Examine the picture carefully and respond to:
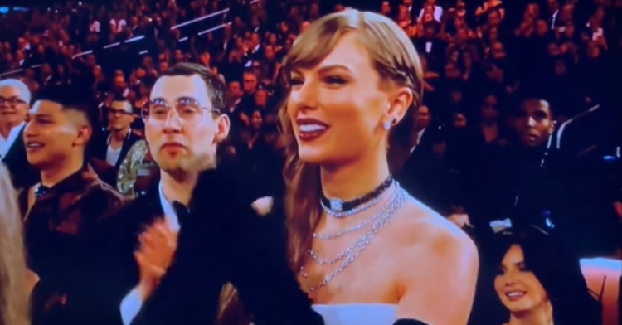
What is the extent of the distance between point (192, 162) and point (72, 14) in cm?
66

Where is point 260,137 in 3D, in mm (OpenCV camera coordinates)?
(-141, -71, 2188)

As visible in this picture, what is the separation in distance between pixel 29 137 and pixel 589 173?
1670mm

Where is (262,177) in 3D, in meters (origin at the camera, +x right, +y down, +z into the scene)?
(-0.14, 0.04, 2.17)

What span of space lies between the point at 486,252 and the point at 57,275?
1273 millimetres

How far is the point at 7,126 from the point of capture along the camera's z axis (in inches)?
98.0

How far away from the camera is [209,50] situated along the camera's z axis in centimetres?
228

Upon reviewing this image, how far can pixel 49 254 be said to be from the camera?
2373 mm

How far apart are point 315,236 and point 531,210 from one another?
560 millimetres

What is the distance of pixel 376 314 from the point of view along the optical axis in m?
1.98

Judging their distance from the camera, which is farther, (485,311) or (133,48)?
(133,48)

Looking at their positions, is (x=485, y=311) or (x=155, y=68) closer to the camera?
(x=485, y=311)

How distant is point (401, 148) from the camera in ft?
6.67

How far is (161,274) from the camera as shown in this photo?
2238 millimetres

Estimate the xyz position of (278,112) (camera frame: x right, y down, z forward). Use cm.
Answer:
(-9, -14, 217)

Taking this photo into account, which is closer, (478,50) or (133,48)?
(478,50)

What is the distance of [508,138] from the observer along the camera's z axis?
197cm

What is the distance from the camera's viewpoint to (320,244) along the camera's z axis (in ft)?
6.80

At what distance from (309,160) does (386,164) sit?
22 cm

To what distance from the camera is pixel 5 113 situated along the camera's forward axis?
2500mm

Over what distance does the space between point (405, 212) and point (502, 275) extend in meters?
0.29
